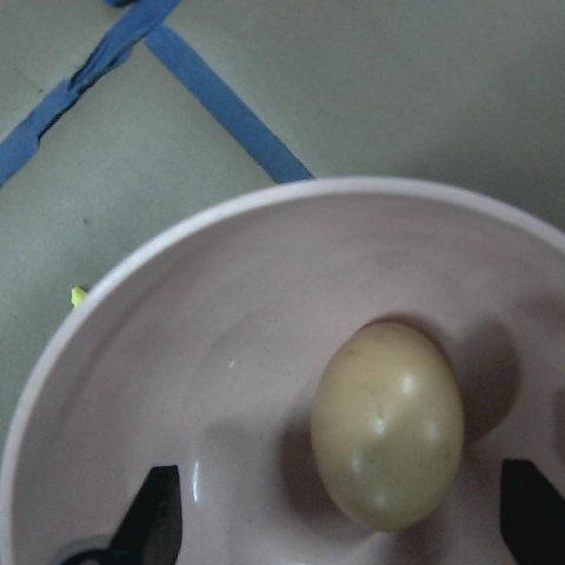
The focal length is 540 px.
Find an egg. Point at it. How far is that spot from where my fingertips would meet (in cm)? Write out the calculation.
Where the fingertips would meet: pixel (337, 479), depth: about 16.0 cm
Egg: pixel (386, 426), depth: about 14.1 cm
Ahead = object depth - fingertip depth = 14.1 - 16.0 = -1.9 cm
Right of the fingertips: about 1.1 cm
Down from the fingertips: about -2.1 cm
Distance = sqrt(ahead^2 + right^2 + down^2) = sqrt((-1.9)^2 + 1.1^2 + (-2.1)^2) = 3.0 cm
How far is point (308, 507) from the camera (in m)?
0.18
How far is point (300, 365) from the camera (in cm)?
17.2
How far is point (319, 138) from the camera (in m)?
0.17
